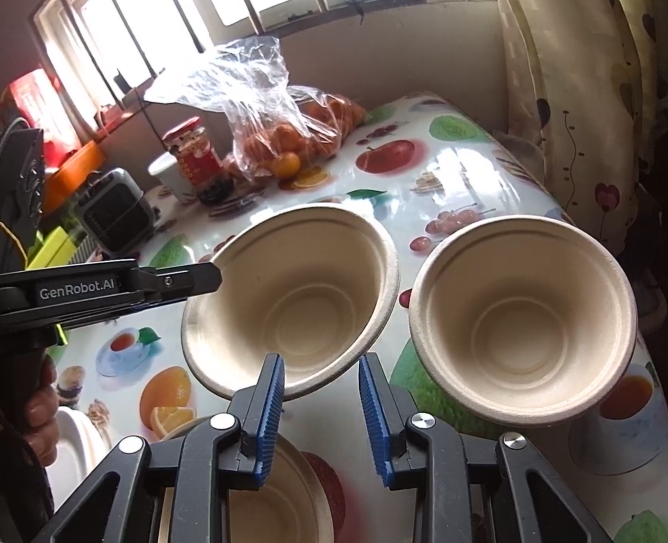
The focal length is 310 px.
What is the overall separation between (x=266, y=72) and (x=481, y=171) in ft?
1.187

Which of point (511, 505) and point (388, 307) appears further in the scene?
point (388, 307)

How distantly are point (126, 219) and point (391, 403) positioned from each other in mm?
521

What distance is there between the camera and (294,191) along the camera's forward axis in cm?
39.4

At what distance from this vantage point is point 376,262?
0.170 metres

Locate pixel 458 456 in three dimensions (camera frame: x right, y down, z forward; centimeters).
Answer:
(3.1, 4.5, 6.1)

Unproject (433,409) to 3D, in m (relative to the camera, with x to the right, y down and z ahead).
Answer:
(0.060, 0.081, 0.164)

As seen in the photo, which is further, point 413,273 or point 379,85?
point 379,85

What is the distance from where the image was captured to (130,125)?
1.995 ft

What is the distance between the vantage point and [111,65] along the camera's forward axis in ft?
1.646

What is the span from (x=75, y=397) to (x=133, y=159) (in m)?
0.665

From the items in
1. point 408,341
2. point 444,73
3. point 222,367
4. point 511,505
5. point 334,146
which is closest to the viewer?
point 511,505

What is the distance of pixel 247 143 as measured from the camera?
16.45 inches

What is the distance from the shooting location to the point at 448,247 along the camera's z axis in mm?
181

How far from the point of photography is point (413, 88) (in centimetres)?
54.0

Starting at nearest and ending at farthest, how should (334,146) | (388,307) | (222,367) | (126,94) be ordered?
(388,307) → (222,367) → (334,146) → (126,94)

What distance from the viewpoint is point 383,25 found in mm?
455

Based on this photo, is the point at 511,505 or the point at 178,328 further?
the point at 178,328

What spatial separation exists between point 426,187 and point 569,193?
0.247 m

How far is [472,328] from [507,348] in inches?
1.08

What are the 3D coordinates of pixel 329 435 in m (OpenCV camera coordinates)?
(-0.002, 0.102, 0.172)

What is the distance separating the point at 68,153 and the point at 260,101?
60.7cm

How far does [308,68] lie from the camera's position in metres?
0.524
